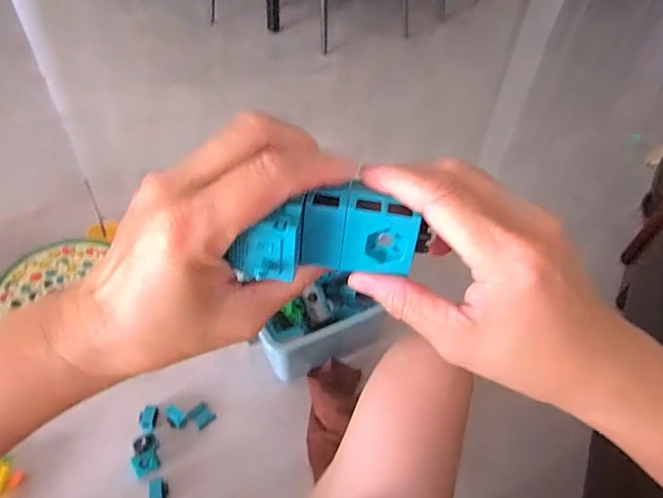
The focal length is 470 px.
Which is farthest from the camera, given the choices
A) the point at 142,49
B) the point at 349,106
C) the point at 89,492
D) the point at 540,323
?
the point at 142,49

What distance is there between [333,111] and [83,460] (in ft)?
4.285

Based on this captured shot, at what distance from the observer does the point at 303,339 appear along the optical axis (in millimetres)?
799

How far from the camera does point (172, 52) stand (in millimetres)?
2130

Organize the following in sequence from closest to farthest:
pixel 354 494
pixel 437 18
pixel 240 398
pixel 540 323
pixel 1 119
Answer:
pixel 540 323 < pixel 354 494 < pixel 240 398 < pixel 1 119 < pixel 437 18

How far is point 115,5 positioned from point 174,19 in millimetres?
361

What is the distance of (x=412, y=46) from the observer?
1931 mm

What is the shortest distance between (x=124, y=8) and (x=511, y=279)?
2565 millimetres

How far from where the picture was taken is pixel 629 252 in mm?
1055

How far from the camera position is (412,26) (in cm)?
201.2

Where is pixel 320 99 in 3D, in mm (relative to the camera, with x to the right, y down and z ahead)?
(-39, -562, 1743)

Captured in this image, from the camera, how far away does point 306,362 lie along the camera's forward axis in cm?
84.1

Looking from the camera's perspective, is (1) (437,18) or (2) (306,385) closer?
(2) (306,385)

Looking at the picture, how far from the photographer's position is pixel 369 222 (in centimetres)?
19.9

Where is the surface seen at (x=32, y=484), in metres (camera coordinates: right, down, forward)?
(-0.457, 0.361, 0.762)

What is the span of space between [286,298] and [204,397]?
2.355 feet

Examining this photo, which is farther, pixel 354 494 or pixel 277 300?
pixel 354 494

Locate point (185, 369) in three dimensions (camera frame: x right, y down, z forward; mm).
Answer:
(-261, 216, 874)

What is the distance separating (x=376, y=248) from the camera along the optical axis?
0.211 meters

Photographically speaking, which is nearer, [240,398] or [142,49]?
[240,398]

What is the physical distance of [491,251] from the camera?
6.77 inches

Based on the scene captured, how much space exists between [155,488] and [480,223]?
0.753 m

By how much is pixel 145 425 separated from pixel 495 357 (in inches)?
29.88
